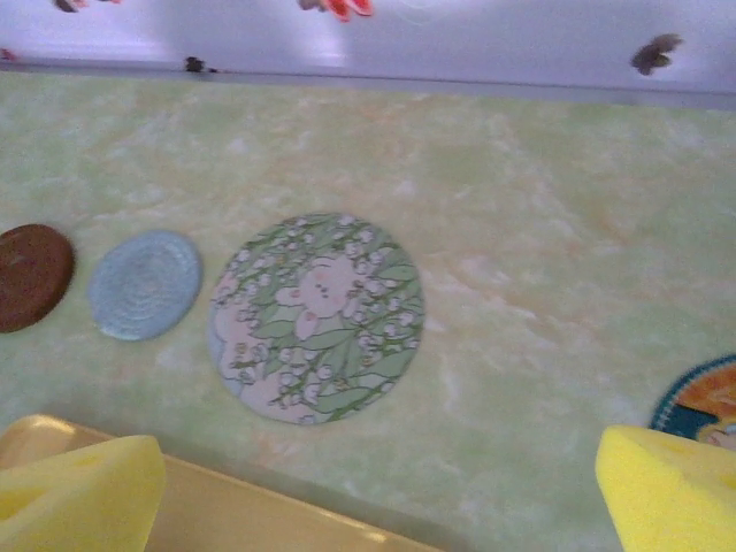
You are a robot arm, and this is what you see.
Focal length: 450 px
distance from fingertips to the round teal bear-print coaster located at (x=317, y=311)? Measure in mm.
275 millimeters

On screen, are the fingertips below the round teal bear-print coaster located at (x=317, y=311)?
yes

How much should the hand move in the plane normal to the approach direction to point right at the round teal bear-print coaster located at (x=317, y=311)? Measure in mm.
left by 45 millimeters, then down by 106 millimeters

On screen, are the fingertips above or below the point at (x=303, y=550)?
above

